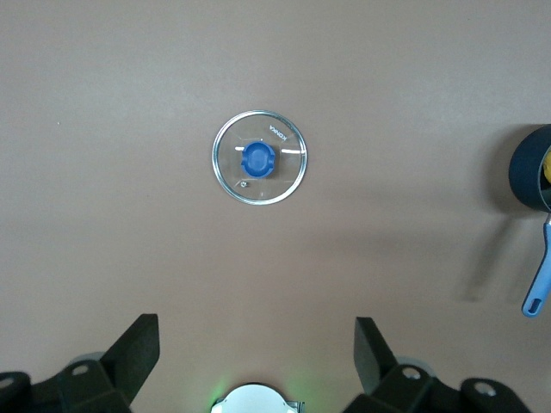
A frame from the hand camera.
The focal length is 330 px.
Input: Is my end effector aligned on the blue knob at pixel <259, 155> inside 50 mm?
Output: no
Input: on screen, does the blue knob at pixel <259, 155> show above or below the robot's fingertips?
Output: above
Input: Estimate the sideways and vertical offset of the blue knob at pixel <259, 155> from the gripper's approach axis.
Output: left 0.9 in, up 4.7 in
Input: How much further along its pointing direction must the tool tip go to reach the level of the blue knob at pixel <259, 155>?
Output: approximately 16.0 in
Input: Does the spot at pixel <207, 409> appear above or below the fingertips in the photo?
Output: below
